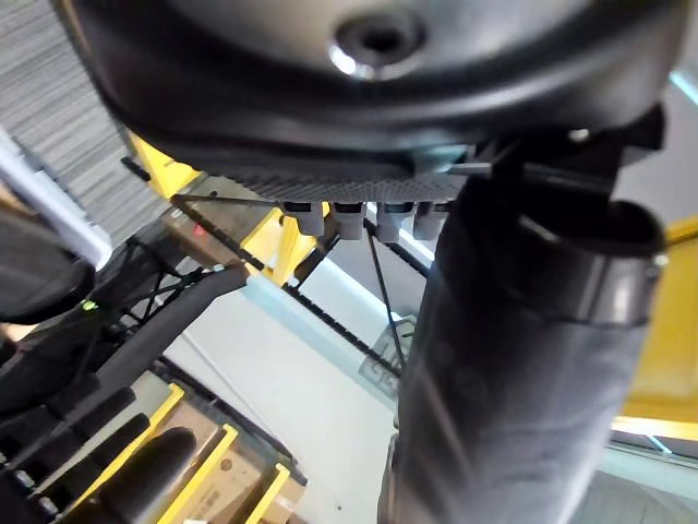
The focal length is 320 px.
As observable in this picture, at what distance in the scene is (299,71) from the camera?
0.143ft

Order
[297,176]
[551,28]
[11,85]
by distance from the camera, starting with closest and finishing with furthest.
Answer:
[551,28] < [297,176] < [11,85]

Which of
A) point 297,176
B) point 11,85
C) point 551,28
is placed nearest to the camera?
point 551,28

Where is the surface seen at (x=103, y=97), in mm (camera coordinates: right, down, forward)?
(-40, -28, 50)

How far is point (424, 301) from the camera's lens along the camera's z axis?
0.064 metres

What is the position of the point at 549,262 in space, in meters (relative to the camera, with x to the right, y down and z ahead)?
(0.024, -0.003, 0.043)

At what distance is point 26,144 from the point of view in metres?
0.917

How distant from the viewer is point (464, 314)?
2.06 inches

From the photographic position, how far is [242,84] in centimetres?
4.5

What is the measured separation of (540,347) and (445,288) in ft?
0.056

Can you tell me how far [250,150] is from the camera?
2.09 inches

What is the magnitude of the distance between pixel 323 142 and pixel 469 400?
47mm

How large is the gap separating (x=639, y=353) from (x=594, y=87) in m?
0.037

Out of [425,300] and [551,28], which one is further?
[425,300]

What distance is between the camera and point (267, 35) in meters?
0.040

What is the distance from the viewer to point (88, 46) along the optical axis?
0.140ft

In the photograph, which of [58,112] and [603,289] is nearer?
[603,289]

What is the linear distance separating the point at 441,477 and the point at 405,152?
5.9 centimetres

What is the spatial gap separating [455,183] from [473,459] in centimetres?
5.1

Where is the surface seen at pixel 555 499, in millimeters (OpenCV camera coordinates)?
(33, 37, 56)

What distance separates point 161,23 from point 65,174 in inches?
59.37

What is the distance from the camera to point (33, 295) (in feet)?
1.521
